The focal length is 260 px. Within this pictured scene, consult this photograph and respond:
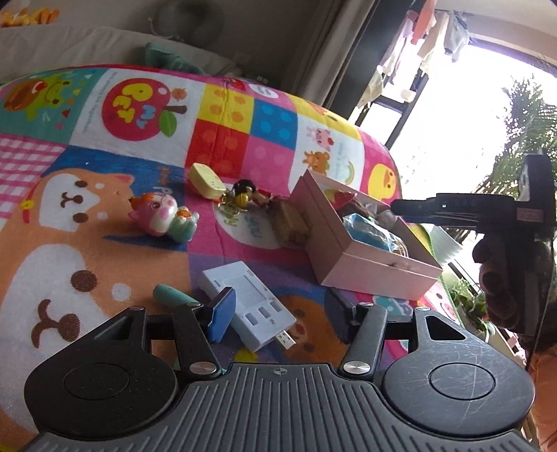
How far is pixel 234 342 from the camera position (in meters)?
0.184

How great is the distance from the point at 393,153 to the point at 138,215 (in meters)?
2.878

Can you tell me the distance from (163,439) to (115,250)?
20.3 centimetres

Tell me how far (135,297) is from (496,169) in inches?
83.61

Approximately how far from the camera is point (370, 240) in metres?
0.320

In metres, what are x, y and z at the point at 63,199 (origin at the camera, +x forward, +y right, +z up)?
(0.202, -0.228, 0.032)

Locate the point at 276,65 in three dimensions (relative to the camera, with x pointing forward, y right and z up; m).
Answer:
(1.038, -0.018, 0.759)

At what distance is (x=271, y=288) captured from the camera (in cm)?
25.2

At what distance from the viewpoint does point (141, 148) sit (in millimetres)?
347

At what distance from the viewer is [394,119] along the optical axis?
2.575 metres

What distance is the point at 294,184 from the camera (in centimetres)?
49.9

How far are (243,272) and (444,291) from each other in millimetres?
475

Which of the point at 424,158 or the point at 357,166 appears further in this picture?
the point at 424,158

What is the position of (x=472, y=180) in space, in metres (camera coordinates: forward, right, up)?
(1.794, 1.687, 0.429)

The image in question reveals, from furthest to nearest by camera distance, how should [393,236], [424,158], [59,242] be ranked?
[424,158] → [393,236] → [59,242]

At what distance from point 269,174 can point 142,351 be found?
16.92 inches

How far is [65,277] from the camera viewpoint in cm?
14.7

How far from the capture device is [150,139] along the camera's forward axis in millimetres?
353

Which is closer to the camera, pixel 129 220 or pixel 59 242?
pixel 59 242

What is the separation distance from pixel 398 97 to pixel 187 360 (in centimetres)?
313.0

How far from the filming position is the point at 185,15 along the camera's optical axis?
0.780 meters

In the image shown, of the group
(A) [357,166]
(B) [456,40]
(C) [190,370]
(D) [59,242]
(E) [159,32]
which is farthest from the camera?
(B) [456,40]

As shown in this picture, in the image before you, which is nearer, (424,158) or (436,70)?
(436,70)
